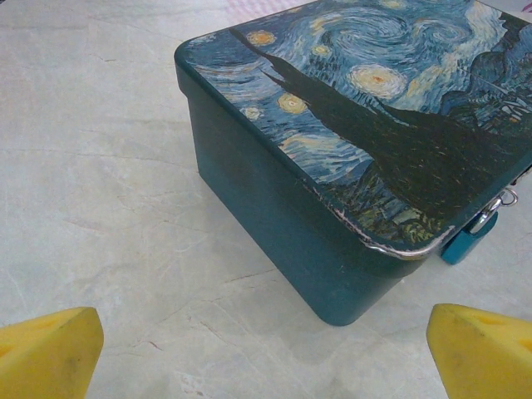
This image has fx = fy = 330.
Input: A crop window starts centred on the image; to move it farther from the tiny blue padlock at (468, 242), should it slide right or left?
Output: left
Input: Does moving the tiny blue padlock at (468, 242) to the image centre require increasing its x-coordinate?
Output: no
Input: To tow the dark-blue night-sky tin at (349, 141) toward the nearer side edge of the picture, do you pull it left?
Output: no
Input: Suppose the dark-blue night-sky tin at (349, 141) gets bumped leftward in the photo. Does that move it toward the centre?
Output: yes
